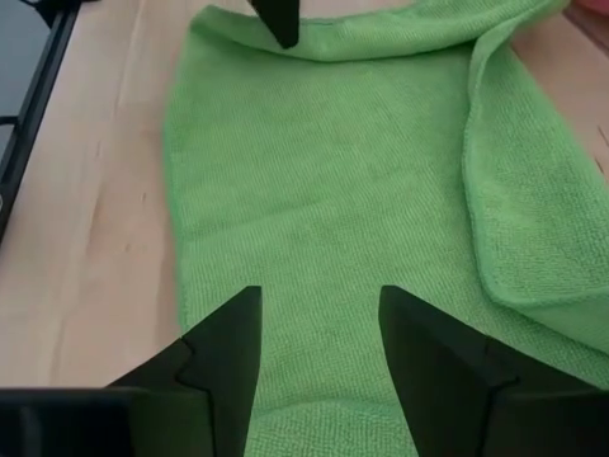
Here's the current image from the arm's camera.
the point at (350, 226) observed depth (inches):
8.9
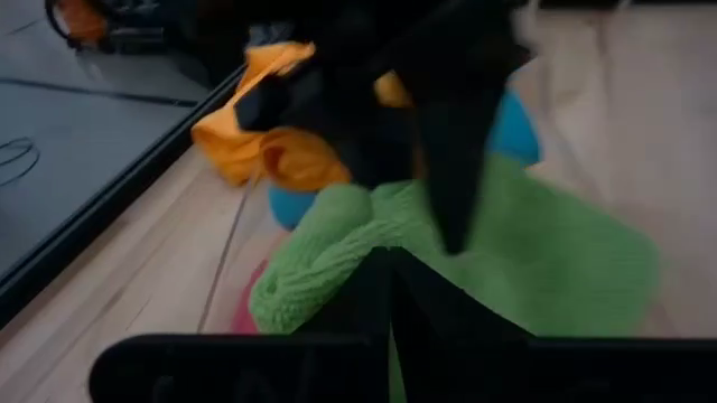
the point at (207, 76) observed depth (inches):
91.0
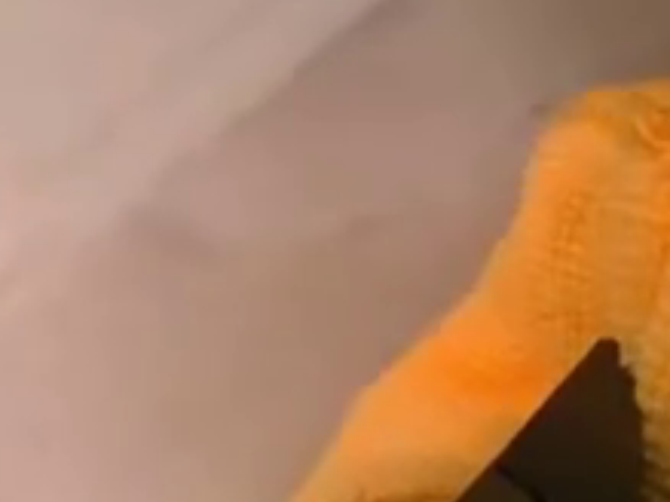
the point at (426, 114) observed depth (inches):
6.4
